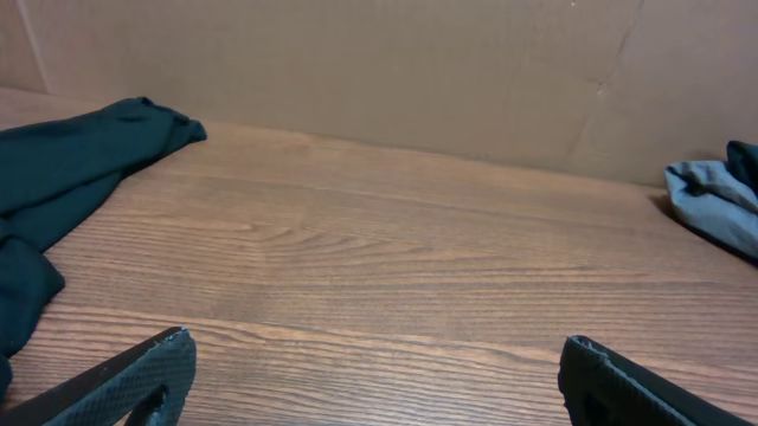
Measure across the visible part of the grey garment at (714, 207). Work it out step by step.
Real size ≈ 8.9 cm
Edges: (703, 230), (732, 175)
Apparent size = √((732 − 703)² + (230 − 175)²) = 62 px
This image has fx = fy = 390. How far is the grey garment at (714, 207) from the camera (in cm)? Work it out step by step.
Distance = focal length × real size / apparent size = 390 × 8.9 / 62 = 56.0 cm
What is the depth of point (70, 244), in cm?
31.9
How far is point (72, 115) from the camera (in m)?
0.516
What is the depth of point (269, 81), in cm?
55.8
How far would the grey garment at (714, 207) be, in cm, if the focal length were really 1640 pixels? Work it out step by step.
Distance = focal length × real size / apparent size = 1640 × 8.9 / 62 = 235.4 cm
